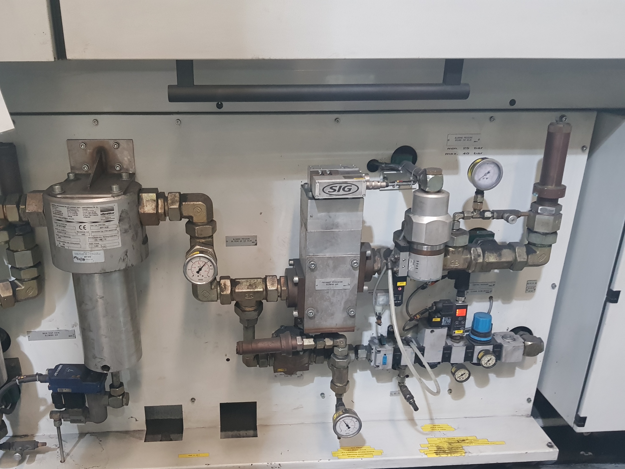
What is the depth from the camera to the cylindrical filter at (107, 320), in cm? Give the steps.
Edges: (102, 272), (113, 372)
Real size parallel to the image plane ≈ 22.6 cm
Size in the image = √((113 - 102)² + (372 - 272)²) = 101 px
Focal length ≈ 550 px
Distance from the camera = focal length · real size / size in the image = 550 · 22.6 / 101 = 123.1 cm
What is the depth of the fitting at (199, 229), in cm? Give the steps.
Edges: (185, 229), (216, 228)
Real size parallel to the image plane ≈ 6.7 cm
Size in the image = √((216 - 185)² + (229 - 228)²) = 31 px
Distance from the camera = focal length · real size / size in the image = 550 · 6.7 / 31 = 118.9 cm
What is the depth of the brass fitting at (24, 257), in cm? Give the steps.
Edges: (7, 259), (41, 253)
Real size parallel to the image plane ≈ 7.8 cm
Size in the image = √((41 - 7)² + (259 - 253)²) = 35 px
Distance from the camera = focal length · real size / size in the image = 550 · 7.8 / 35 = 122.6 cm
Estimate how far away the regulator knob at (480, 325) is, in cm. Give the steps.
Edges: (480, 311), (480, 342)
Real size parallel to the image plane ≈ 7.6 cm
Size in the image = 342 - 311 = 31 px
Distance from the camera = focal length · real size / size in the image = 550 · 7.6 / 31 = 134.8 cm
